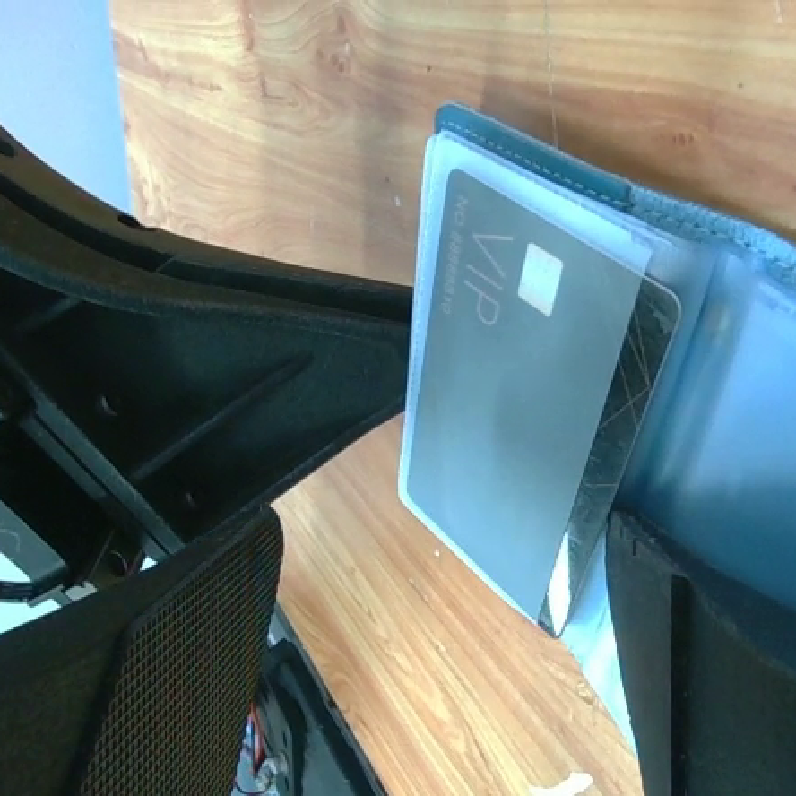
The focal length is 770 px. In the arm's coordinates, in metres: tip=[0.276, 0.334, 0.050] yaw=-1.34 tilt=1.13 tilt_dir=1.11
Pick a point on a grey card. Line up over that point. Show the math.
Grey card: pixel (511, 395)
Spot straight below the gripper: (508, 513)
Gap right in the image ≈ 0.004 m
Gap up in the image ≈ 0.026 m
Image right, in the arm's axes = (cos(yaw), sin(yaw)) = (cos(-1.34), sin(-1.34)) = (0.229, -0.973)
Image up, in the arm's axes = (-sin(yaw), cos(yaw)) = (0.973, 0.229)
Move = gap right × image right + gap up × image up = 0.004 × (0.229, -0.973) + 0.026 × (0.973, 0.229) = (0.026, 0.002) m
Goal = tip + move = (0.276, 0.334) + (0.026, 0.002) = (0.302, 0.336) m
Distance to move = √(0.026² + 0.002²) = 0.026 m
Lined up before the move (within 0.02 m)? 0.026 ≥ 0.02, so no
